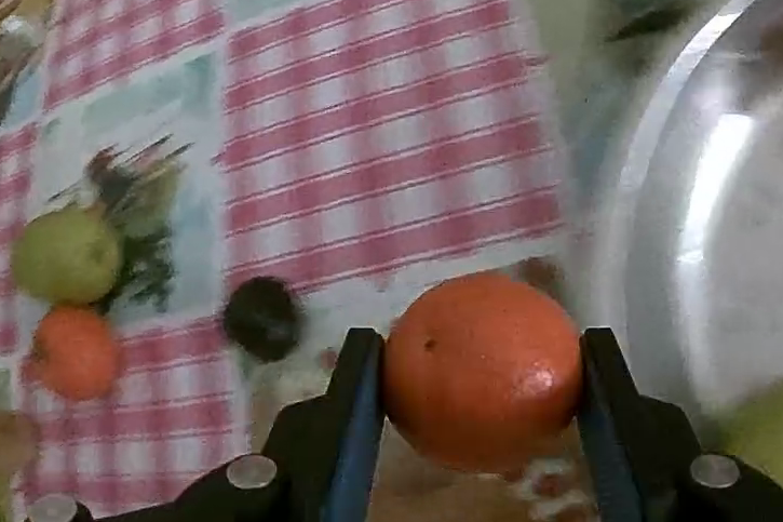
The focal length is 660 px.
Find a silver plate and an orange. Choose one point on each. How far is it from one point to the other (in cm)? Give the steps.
Silver plate: pixel (767, 217), depth ≈ 18.5 cm
Orange: pixel (478, 383), depth ≈ 10.2 cm
Gap in the image plane ≈ 8.9 cm
Depth gap = 18.5 − 10.2 = 8.3 cm
Distance = √(gap in the image plane² + depth gap²) = √(8.9² + 8.3²) = 12.2 cm
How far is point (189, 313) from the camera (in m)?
0.225
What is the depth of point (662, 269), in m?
0.175
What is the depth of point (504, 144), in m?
0.218
